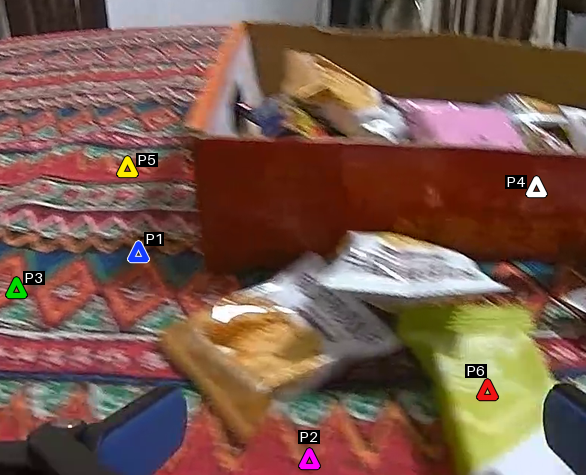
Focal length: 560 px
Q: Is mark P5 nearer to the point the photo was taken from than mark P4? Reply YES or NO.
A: NO.
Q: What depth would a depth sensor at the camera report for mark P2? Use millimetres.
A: 181 millimeters.
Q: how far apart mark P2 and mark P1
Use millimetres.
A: 145 millimeters.
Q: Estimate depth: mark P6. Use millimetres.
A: 180 millimeters.
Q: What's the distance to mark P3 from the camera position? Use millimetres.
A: 252 millimeters.
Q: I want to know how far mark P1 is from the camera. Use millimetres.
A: 279 millimeters.
